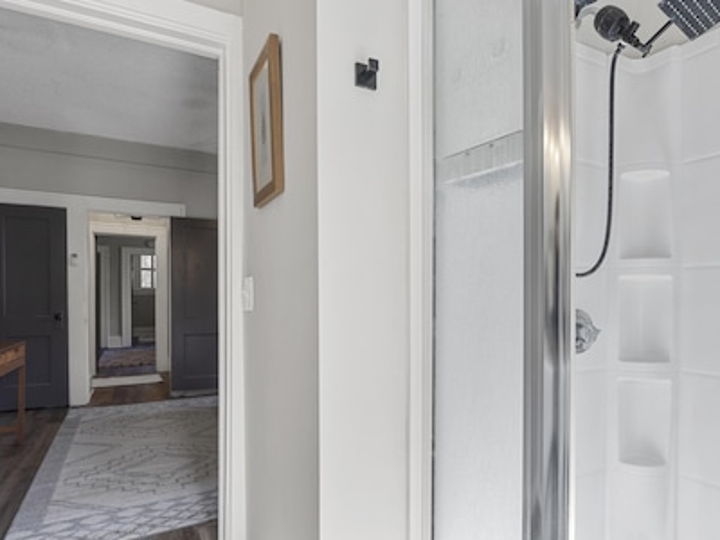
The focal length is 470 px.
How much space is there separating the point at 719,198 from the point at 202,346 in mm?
5235

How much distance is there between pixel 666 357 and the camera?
1.51 meters

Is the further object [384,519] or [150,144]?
[150,144]

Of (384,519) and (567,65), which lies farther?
(384,519)

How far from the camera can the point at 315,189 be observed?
109cm

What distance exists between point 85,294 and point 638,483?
5.29 metres

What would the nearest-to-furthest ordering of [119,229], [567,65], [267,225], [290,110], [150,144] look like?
[567,65], [290,110], [267,225], [150,144], [119,229]

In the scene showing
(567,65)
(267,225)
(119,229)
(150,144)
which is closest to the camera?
(567,65)

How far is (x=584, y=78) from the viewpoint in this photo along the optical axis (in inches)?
61.1

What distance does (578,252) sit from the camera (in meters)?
1.58

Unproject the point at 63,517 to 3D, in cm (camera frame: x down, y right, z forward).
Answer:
(122, -142, 246)

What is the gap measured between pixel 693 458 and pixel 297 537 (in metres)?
1.31

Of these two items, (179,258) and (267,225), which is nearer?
(267,225)

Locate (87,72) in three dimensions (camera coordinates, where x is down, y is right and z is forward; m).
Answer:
(-1.35, -1.83, 3.65)

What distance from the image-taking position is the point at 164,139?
5.14m

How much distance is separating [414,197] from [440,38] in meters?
0.37

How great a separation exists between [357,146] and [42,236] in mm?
4860

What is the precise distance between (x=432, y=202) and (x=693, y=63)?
3.82 feet

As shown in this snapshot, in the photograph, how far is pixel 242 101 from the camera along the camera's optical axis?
1928 millimetres

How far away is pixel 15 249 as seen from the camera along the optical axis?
16.0ft

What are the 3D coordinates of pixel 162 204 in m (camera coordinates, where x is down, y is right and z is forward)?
(-0.67, -2.01, 5.37)

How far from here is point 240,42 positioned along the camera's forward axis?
1967 mm

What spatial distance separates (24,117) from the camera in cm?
466
